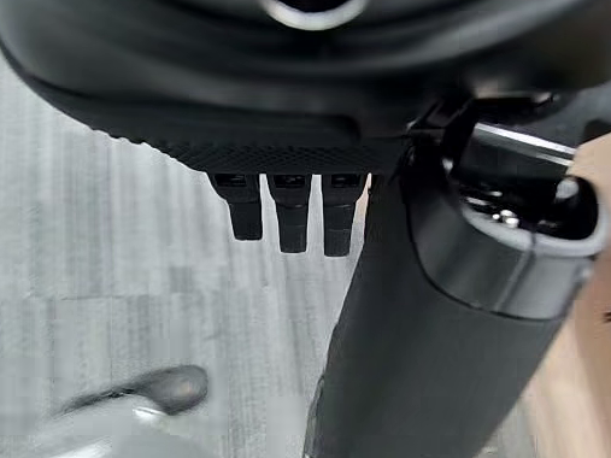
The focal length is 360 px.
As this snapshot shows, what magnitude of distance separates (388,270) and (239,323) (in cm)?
58.8

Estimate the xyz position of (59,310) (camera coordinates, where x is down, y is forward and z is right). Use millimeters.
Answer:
(120, 552, -359)

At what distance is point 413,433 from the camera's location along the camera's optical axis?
8.0 cm

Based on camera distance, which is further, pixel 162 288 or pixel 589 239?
pixel 162 288

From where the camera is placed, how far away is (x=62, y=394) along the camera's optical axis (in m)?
0.526

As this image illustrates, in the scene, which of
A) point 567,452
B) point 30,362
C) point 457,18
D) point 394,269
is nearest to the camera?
point 457,18

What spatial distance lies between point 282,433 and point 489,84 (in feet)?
2.159

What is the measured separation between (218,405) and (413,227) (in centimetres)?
61.0

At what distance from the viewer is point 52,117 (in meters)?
0.620

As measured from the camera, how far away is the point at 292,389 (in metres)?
0.622

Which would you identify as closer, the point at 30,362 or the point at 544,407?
the point at 30,362

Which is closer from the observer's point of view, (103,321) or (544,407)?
(103,321)

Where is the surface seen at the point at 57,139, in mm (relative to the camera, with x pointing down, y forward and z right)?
(-144, 613, -399)

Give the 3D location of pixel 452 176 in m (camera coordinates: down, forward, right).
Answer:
(-0.009, 0.060, 0.025)

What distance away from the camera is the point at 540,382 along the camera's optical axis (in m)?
0.710

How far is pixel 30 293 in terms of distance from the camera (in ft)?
1.797

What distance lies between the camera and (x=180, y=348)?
0.586m

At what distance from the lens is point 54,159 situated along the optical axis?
60.4cm

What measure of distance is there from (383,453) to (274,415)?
0.579 metres

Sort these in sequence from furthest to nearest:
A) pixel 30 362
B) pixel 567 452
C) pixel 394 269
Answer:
pixel 567 452 > pixel 30 362 > pixel 394 269

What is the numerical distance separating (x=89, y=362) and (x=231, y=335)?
0.204m

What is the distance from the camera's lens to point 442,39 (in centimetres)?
4.6

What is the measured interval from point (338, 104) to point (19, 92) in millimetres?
756
